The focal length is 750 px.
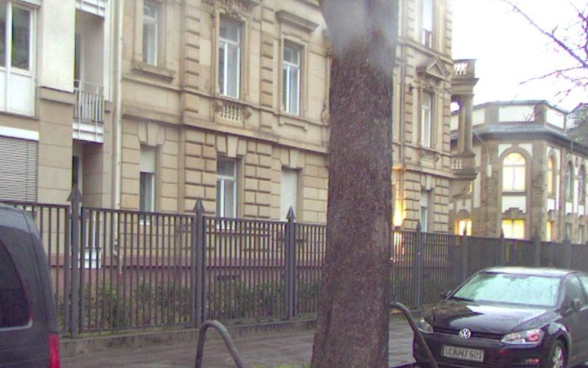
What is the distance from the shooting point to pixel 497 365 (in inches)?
382

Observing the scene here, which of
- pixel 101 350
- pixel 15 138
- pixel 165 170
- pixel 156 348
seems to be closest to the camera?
pixel 101 350

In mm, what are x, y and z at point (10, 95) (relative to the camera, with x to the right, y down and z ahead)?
(-6190, -1917, 15953)

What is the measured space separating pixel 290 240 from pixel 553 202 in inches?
1308

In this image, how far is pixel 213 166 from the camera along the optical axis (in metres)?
20.9

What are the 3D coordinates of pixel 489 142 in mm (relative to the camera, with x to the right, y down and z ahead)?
(10222, -2030, 43612)

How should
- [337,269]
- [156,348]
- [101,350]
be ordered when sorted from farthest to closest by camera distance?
[156,348] → [101,350] → [337,269]

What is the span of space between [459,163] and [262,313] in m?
21.6

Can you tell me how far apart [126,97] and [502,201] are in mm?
29036

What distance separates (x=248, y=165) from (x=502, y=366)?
13.4 m

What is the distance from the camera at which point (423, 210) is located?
31.9m

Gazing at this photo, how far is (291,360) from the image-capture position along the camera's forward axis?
884cm

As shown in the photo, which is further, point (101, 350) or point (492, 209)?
point (492, 209)

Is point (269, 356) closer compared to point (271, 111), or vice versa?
point (269, 356)

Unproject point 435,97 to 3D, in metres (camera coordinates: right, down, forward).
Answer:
(5.55, -3.32, 32.75)

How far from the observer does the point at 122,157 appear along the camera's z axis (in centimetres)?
1841

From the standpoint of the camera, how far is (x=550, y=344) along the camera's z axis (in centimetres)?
971

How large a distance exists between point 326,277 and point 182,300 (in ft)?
15.7

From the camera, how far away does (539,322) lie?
32.4 ft

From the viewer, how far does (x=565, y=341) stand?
9936 mm

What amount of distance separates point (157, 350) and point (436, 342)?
12.0 feet

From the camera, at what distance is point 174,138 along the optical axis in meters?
20.0

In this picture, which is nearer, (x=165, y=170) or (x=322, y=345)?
(x=322, y=345)
